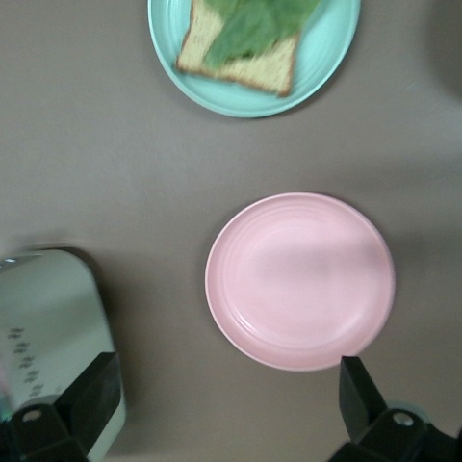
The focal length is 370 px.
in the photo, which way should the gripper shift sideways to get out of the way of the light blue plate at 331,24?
left
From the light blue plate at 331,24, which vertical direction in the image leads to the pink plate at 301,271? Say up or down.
down
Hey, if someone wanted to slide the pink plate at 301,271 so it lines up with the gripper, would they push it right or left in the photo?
left
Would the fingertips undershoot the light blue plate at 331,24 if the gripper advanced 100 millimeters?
yes
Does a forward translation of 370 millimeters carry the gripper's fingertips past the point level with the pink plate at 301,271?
yes
